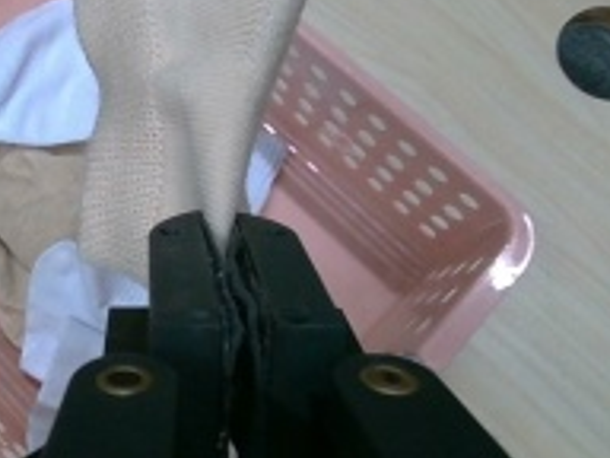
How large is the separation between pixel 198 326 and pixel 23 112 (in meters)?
0.268

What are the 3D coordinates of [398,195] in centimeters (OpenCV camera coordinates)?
(3.8, -1.4, 31.4)

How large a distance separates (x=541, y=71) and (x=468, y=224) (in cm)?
12.0

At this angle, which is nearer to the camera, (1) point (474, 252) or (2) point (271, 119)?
(1) point (474, 252)

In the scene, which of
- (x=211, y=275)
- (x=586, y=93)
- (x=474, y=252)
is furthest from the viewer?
(x=586, y=93)

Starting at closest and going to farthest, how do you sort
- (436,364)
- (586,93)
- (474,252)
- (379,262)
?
(436,364), (474,252), (379,262), (586,93)

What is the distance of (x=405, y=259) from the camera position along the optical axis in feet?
1.109

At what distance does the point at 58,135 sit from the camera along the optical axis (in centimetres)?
31.0

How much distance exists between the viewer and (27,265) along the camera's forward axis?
29.8 centimetres

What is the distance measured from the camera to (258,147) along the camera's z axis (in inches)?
12.84

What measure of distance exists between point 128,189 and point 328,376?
0.273ft

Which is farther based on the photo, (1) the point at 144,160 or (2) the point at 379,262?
(2) the point at 379,262

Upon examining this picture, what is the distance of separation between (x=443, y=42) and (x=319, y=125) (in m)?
0.092

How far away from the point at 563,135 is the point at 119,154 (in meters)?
0.271

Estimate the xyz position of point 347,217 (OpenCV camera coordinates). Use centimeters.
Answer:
(1.8, -0.5, 33.9)

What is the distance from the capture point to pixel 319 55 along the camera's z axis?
0.272m

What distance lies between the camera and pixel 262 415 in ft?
0.267

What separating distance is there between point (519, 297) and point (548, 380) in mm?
38

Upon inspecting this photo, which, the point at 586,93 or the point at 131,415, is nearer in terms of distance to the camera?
the point at 131,415

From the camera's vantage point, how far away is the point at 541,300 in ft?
1.135

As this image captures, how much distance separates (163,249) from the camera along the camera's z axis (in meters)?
0.099

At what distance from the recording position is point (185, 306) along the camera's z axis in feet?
0.270

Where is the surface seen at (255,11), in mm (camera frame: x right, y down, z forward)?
(-8, -33, 105)
